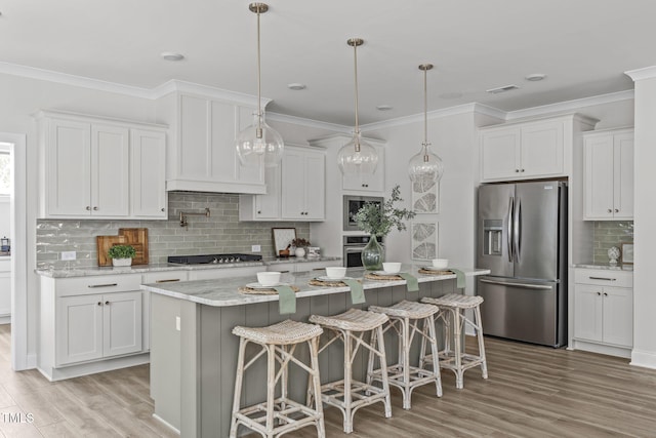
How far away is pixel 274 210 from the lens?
240 inches

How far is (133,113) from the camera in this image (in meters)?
5.20

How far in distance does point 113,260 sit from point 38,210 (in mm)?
756

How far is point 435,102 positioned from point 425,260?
1896mm

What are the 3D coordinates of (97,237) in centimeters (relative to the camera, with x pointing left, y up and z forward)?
(218, -18, 500)

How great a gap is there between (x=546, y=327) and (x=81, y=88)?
5.10 m

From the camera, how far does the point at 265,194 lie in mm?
5961

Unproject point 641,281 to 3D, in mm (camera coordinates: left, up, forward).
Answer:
(-2801, -559, 4711)

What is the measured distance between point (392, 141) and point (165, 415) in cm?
462

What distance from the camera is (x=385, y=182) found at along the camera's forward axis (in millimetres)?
6953

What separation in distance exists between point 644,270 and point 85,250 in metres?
5.10

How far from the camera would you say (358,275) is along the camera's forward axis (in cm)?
404

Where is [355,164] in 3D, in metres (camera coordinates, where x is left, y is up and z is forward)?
(-0.20, 0.40, 3.84)

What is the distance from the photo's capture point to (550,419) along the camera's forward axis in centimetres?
342

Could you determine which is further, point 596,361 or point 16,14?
point 596,361

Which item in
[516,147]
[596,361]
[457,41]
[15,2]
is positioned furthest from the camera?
[516,147]

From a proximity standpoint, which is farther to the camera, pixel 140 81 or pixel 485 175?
pixel 485 175

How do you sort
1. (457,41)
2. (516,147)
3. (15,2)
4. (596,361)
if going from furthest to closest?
(516,147), (596,361), (457,41), (15,2)

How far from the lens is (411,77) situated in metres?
4.91

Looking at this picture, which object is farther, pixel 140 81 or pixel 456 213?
pixel 456 213

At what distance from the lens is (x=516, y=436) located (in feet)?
10.3

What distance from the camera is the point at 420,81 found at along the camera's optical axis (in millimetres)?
5047

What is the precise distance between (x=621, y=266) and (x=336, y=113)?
11.7 feet
